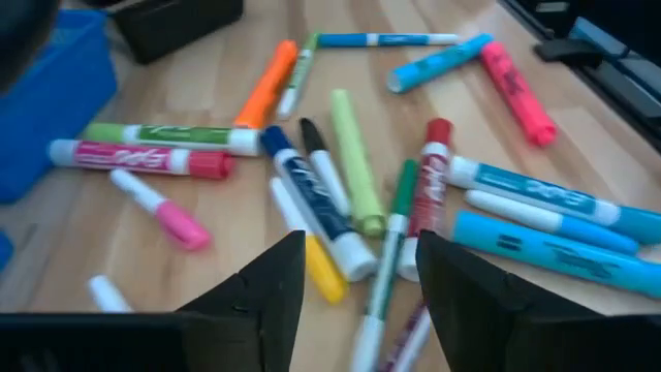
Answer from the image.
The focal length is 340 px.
Is the yellow marker near (322, 271) left or right of the gripper, and by how much, in inches?
Answer:
left by 0.6 inches
Question for the scene: gripper goes 1 inch ahead in its facing direction — is the yellow marker near (322, 271) still beyond it?
[A] Yes
[B] No
Answer:
A
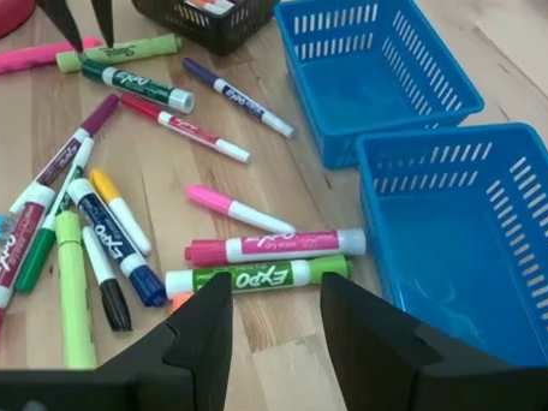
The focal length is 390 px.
Question for the scene: gripper goes 2 inches ahead in its facing direction — is the green marker near (256, 277) still beyond it?
[A] No
[B] Yes
Answer:
B
